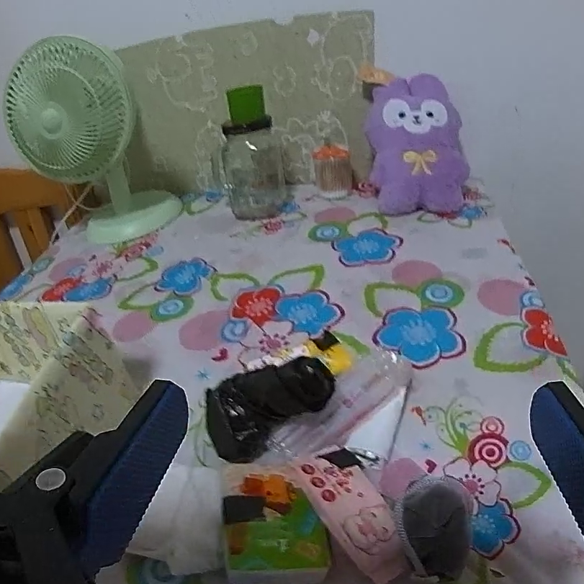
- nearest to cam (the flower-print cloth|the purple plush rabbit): The flower-print cloth.
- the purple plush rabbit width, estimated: 122mm.
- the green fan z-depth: 458mm.
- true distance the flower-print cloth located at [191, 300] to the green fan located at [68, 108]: 310mm.
